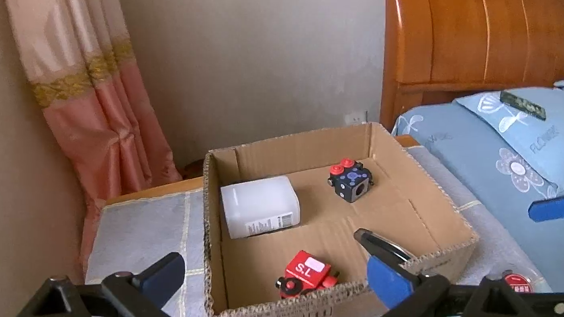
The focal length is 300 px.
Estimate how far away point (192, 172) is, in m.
0.967
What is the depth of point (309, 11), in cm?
77.2
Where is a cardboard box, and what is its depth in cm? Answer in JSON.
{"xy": [405, 208], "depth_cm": 35.7}
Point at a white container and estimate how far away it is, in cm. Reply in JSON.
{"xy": [264, 204], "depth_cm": 33.2}
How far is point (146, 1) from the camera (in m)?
0.659
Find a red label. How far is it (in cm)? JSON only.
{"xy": [517, 281], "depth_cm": 22.4}
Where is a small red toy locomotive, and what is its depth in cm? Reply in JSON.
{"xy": [305, 275], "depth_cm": 26.7}
